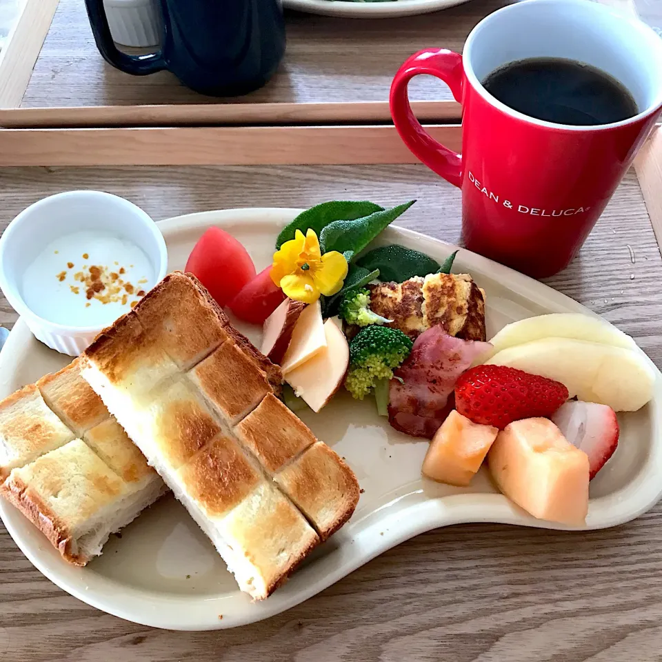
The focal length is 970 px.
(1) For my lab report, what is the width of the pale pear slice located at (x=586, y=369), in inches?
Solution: 0.9 in.
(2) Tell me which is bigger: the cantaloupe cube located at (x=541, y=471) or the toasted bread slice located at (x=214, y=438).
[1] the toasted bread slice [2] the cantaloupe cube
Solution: [1]
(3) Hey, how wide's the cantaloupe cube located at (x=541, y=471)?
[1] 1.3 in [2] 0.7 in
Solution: [1]
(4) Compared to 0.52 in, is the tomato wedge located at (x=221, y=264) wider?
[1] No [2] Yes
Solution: [2]
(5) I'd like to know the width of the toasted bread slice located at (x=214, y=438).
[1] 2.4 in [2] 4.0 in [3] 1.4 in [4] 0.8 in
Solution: [1]
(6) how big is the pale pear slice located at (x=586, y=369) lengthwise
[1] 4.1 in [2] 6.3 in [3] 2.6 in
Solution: [3]
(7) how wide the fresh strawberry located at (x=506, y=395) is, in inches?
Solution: 1.0 in.
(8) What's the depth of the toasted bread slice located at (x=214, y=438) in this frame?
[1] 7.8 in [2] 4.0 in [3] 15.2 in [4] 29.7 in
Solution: [3]
